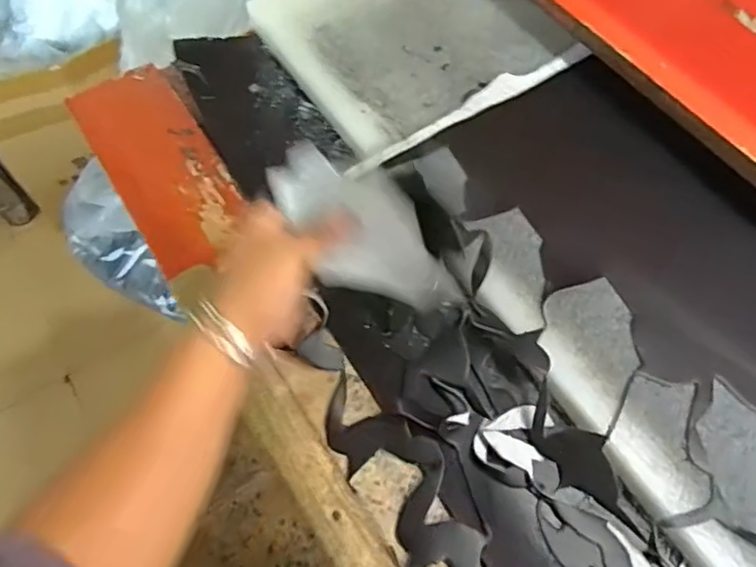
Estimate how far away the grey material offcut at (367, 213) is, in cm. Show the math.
Opposite edges: (269, 172), (463, 301)
Real size ≈ 16.4 cm
Apparent size = √((463 − 269)² + (301 − 172)²) = 233 px
Focal length ≈ 580 px
Depth = focal length × real size / apparent size = 580 × 16.4 / 233 = 40.8 cm
